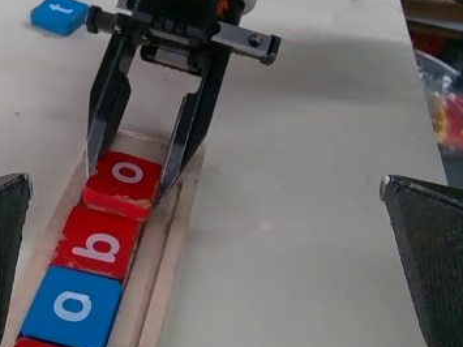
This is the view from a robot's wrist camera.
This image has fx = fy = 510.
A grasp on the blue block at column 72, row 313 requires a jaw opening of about 1.2 inches.
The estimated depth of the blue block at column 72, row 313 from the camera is 7.4 inches.
